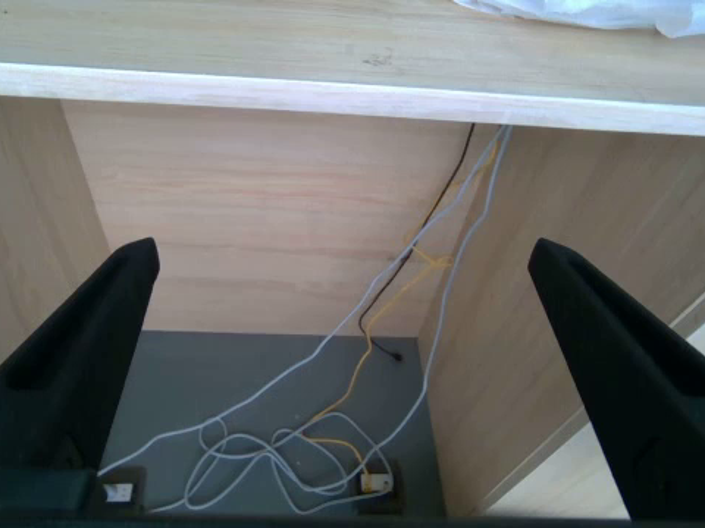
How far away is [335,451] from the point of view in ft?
3.645

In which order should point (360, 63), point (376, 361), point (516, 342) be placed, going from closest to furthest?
point (360, 63) → point (516, 342) → point (376, 361)

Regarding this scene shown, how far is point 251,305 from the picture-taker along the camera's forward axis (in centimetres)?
119.5

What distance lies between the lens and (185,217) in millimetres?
981

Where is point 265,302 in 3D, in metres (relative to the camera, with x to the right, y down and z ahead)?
(-0.212, 0.096, 1.188)

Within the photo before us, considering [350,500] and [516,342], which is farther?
[350,500]

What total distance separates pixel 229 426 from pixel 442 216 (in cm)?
66.4

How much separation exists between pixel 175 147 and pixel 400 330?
28.57 inches

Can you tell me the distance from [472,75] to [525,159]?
564mm

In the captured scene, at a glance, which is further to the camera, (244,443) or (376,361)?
(376,361)

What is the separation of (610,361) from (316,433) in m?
1.100

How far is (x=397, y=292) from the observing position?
1.185m

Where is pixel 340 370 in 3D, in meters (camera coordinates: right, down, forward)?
(-0.032, 0.267, 1.236)

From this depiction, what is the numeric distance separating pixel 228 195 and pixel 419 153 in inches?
14.49

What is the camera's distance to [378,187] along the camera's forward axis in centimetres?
95.8

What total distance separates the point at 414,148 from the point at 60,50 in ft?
2.304

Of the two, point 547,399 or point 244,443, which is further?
point 244,443

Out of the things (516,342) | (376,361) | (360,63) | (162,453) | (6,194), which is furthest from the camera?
(376,361)

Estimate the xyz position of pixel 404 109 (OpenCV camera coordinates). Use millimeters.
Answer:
(27, -82, 268)

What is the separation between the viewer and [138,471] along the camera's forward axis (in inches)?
40.41

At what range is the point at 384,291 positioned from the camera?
46.58 inches

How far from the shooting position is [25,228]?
0.693 m

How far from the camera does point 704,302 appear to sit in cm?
47.3
